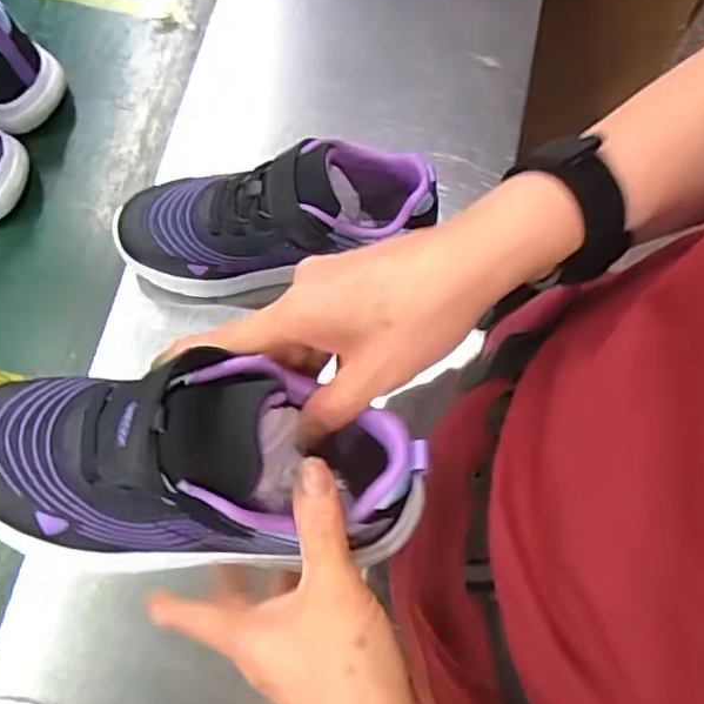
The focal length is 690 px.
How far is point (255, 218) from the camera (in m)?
0.436
